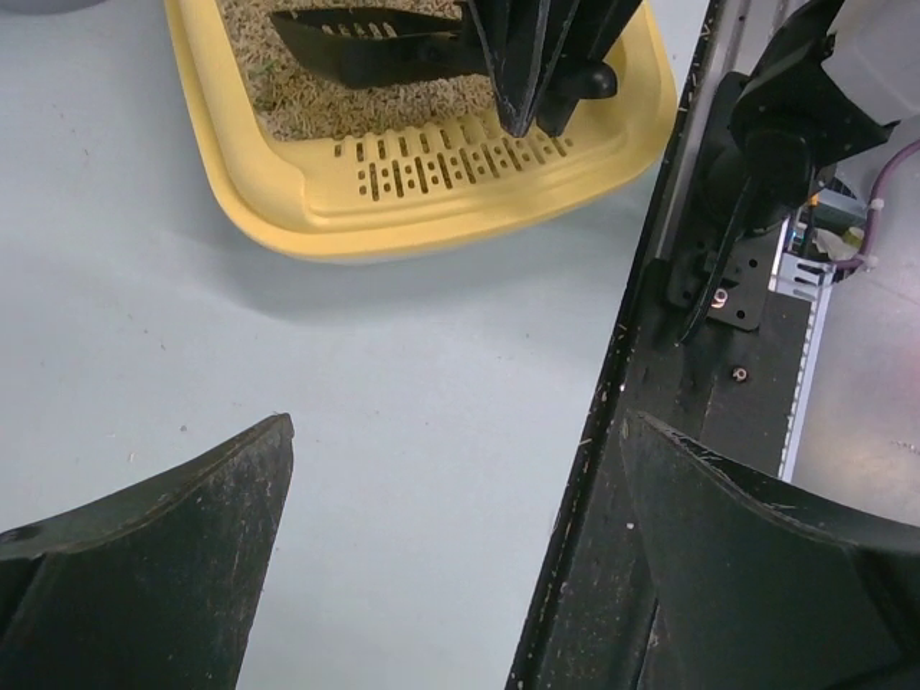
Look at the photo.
gripper tip distance to the black slotted scoop located at <355, 46>	0.228 m
the litter box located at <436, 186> separation from fingertips	0.184 m
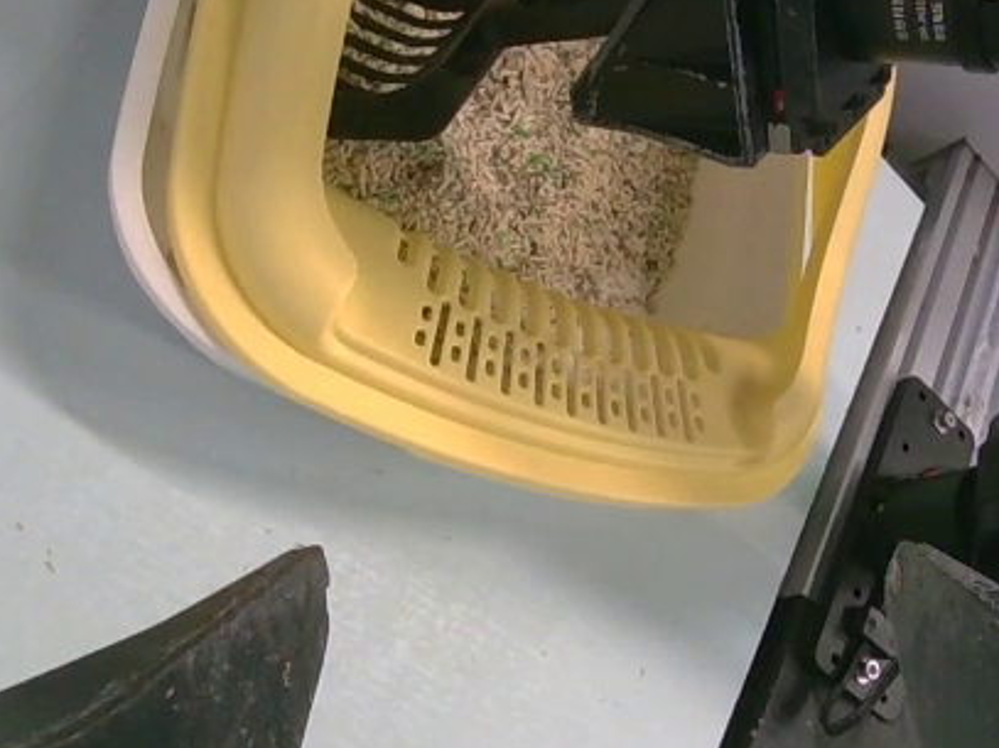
gripper tip distance to the litter box located at <688, 405>	0.225 m
the black slotted plastic scoop located at <443, 6> separation from fingertips	0.284 m
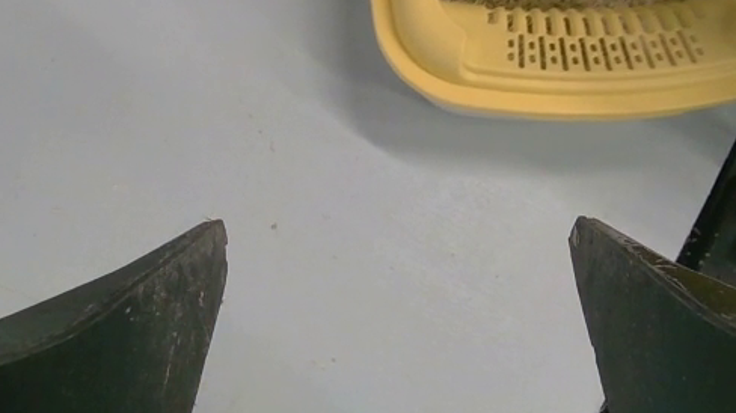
gripper tip distance to the litter box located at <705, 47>	0.290 m
